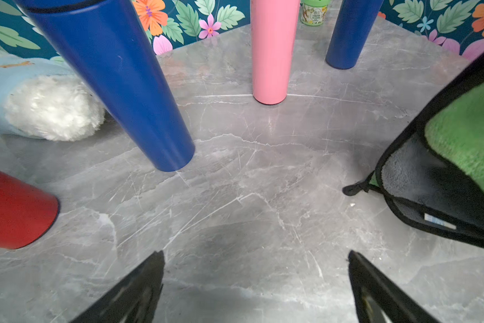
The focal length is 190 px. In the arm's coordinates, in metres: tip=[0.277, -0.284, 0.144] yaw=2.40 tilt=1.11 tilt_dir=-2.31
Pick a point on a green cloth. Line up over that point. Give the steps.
Green cloth: pixel (482, 132)
Going straight down, the gripper lands at: (259, 285)
Offset right in the image: about 0.152 m
Offset up in the image: about 0.071 m
Image right, in the arm's axes = (cos(yaw), sin(yaw)) = (cos(2.40), sin(2.40)) = (-0.737, 0.675)
Image up, in the arm's axes = (-sin(yaw), cos(yaw)) = (-0.675, -0.737)
Move = offset right * image right + offset up * image up = 0.152 * (-0.737, 0.675) + 0.071 * (-0.675, -0.737) = (-0.160, 0.050) m
Goal = tip + move = (0.277, -0.284) + (-0.160, 0.050) = (0.117, -0.234) m
Length of the move = sqrt((-0.160)^2 + 0.050^2) = 0.168 m
Lined up to begin with (within 0.02 m)? 0.168 >= 0.02, so no
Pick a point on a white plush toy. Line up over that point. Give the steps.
White plush toy: pixel (49, 108)
Going straight down, the gripper lands at: (259, 285)
Offset right in the image: about -0.211 m
Offset up in the image: about 0.134 m
Image right, in the arm's axes = (cos(yaw), sin(yaw)) = (cos(2.40), sin(2.40)) = (-0.737, 0.675)
Image up, in the arm's axes = (-sin(yaw), cos(yaw)) = (-0.675, -0.737)
Move = offset right * image right + offset up * image up = -0.211 * (-0.737, 0.675) + 0.134 * (-0.675, -0.737) = (0.065, -0.241) m
Goal = tip + move = (0.277, -0.284) + (0.065, -0.241) = (0.342, -0.525) m
Length of the move = sqrt(0.065^2 + (-0.241)^2) = 0.250 m
Lined up to begin with (within 0.02 m)? 0.250 >= 0.02, so no
